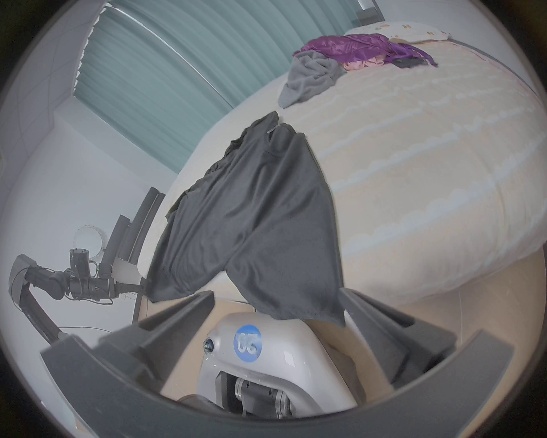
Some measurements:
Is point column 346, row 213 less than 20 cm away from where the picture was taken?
yes

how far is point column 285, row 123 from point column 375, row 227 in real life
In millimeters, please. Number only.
301

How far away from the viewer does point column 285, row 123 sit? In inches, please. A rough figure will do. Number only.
12

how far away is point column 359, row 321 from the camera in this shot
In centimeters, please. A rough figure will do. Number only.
7

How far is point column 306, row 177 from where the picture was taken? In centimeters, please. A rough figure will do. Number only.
20

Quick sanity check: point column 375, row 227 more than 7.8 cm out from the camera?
yes

